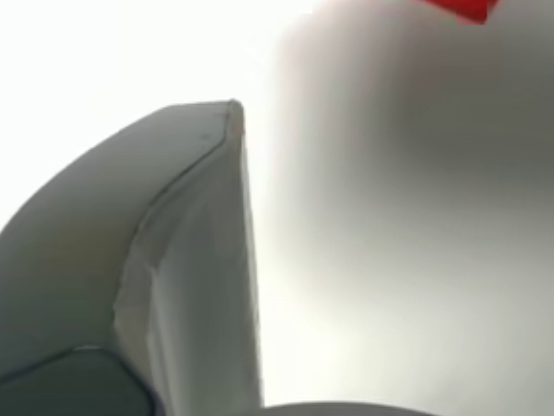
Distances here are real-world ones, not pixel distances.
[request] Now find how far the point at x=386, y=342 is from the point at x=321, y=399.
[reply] Roughly 3.7 cm in a straight line.
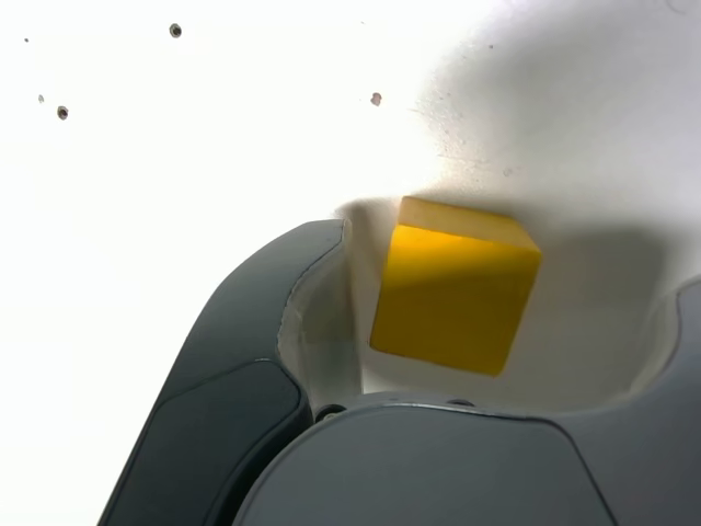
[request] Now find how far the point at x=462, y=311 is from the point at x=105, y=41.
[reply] Roughly 15.4 cm in a straight line.
